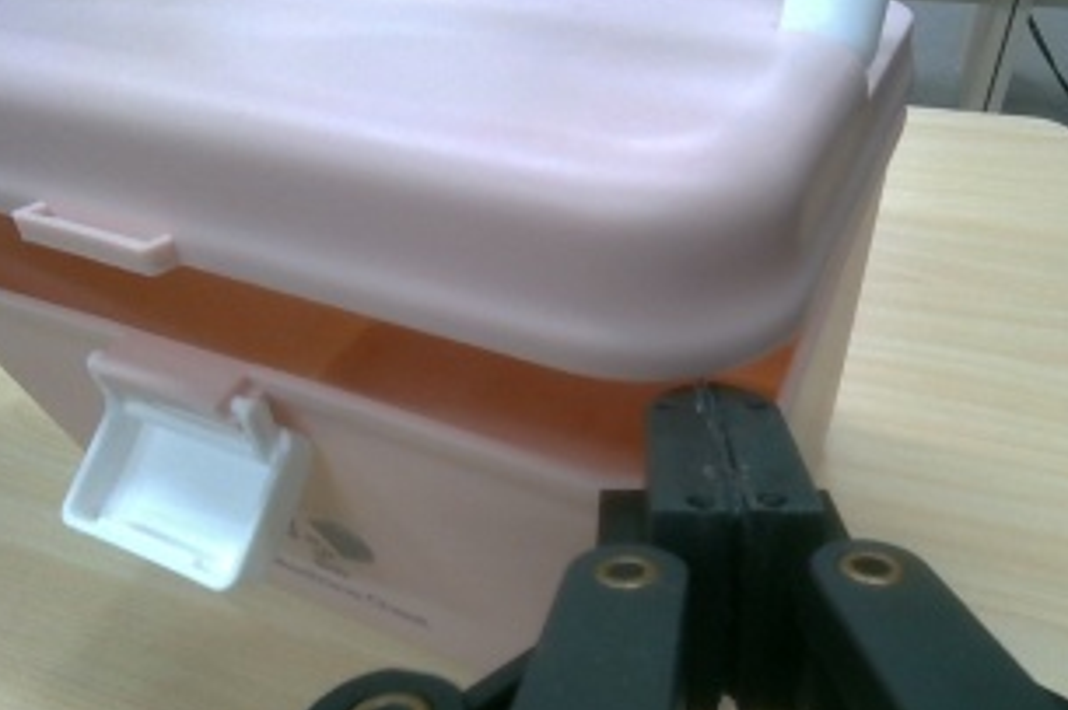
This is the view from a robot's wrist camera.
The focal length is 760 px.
Tap the white latch at (187,491) on its right side, camera view. Does the white latch at (187,491) end up closer or farther, relative to the lid at (530,166)?
farther
If you counted objects on each side of the photo's vertical midline, which side's count, right or left, would leave out the box at (355,225)?
right
If a flash went off at the camera, which object would its light reach first, the white latch at (187,491) or the lid at (530,166)?
the lid
In this photo, which way should my eyes move to go from the lid at (530,166) to the white latch at (187,491), right or left?
left
